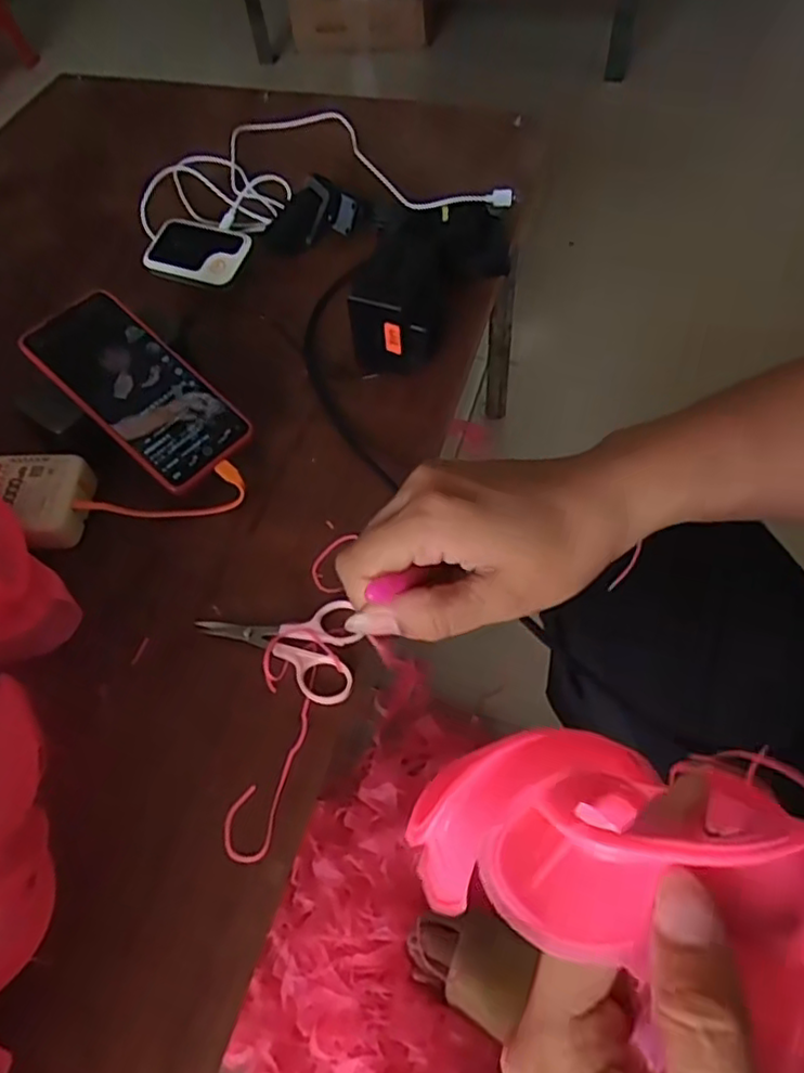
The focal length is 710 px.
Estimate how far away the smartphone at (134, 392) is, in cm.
50.7
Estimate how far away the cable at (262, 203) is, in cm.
67.3
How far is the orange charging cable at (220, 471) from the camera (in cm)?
49.7
